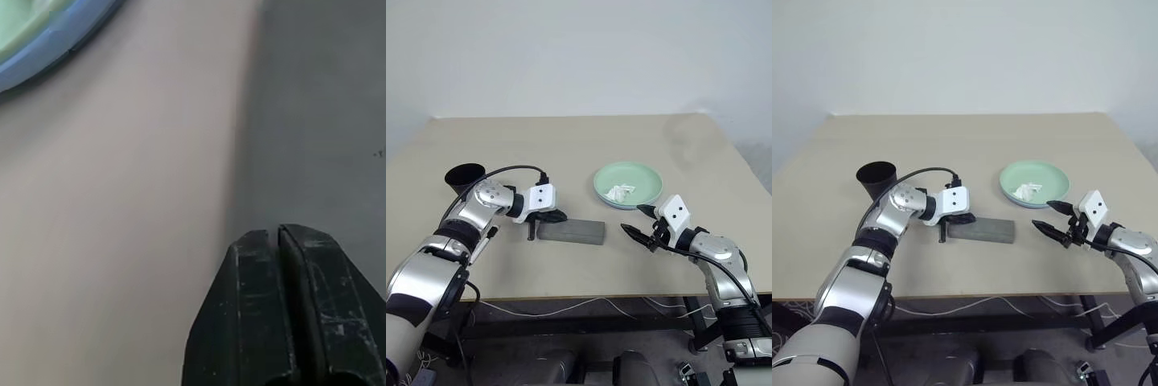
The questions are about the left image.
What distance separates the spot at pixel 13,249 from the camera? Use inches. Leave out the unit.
7.4
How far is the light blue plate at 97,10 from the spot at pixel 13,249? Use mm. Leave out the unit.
97
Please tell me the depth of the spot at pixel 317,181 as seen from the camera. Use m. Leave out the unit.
0.124
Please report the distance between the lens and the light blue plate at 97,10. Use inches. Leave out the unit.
7.5
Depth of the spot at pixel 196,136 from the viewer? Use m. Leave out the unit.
0.162
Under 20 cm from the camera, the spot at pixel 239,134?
Yes.
